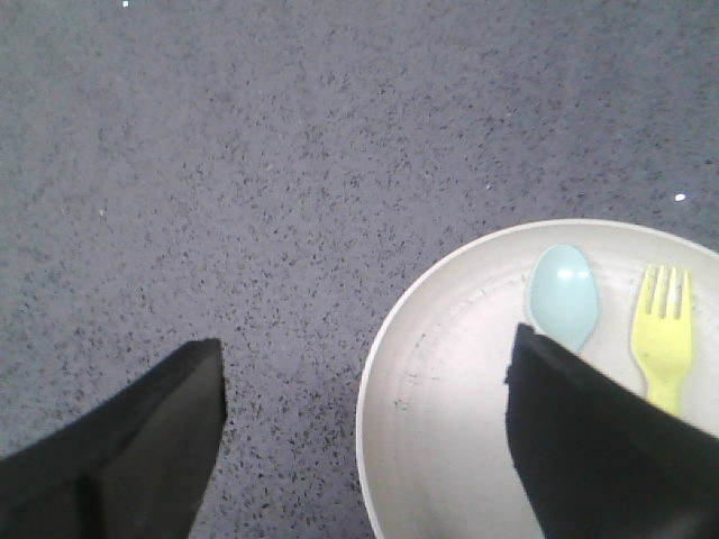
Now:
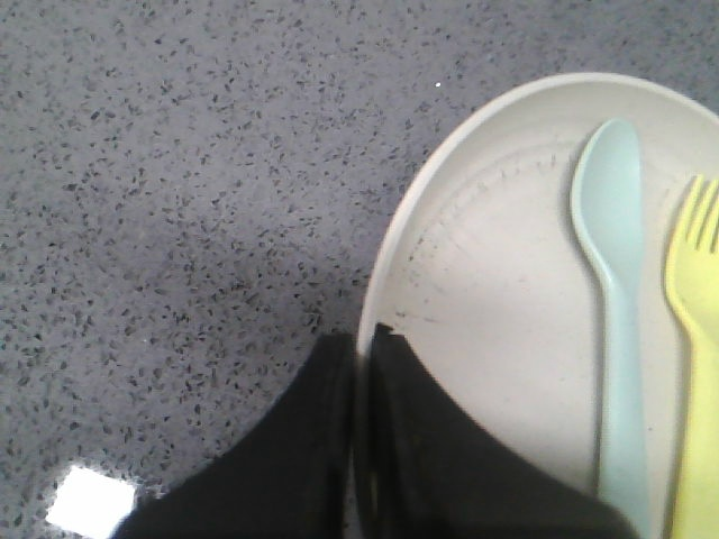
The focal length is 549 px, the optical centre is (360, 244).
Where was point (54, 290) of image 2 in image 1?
[236, 396]
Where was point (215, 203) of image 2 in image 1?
[323, 323]
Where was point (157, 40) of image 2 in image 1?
[274, 233]
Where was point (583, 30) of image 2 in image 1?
[553, 151]
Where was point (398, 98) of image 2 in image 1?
[430, 229]
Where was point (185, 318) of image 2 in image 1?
[316, 399]
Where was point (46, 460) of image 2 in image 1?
[246, 505]
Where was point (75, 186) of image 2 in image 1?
[239, 331]
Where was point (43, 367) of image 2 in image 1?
[236, 446]
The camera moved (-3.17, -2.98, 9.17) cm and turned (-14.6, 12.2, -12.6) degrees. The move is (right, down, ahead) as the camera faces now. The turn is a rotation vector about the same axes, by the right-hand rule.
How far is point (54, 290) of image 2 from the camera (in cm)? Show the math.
Same point in image 1: (236, 396)
Lens distortion: small
Corrected for the turn = (236, 396) rotated by (14.6, -12.2, 12.6) degrees = (94, 214)
Shift in y = 214 − 290 = -76 px
Pixels from centre = 214 − 244 = -30 px
Depth = (focal length × move down − pixels from centre × move ahead) / shift = (549 × (-2.98) − (-30) × 9.17) / (-76) = (-1636.02 − (-275.1)) / (-76) = -1360.92 / (-76) = 17.9 cm
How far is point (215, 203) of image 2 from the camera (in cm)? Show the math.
Same point in image 1: (323, 323)
Lens distortion: small
Corrected for the turn = (323, 323) rotated by (14.6, -12.2, 12.6) degrees = (201, 160)
Shift in y = 160 − 203 = -43 px
Pixels from centre = 160 − 244 = -84 px
Depth = (focal length × move down − pixels from centre × move ahead) / shift = (549 × (-2.98) − (-84) × 9.17) / (-43) = (-1636.02 − (-770.28)) / (-43) = -865.74 / (-43) = 20.1 cm
